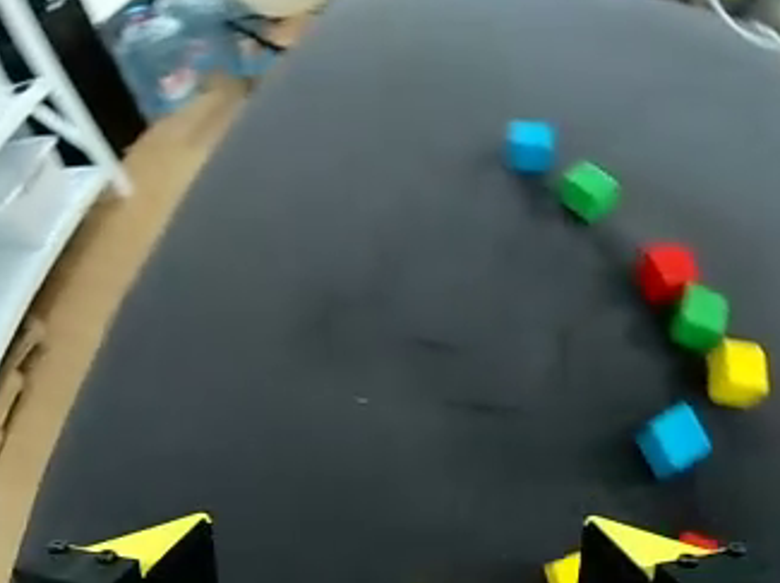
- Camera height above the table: 0.296 meters
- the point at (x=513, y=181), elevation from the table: 0.000 meters
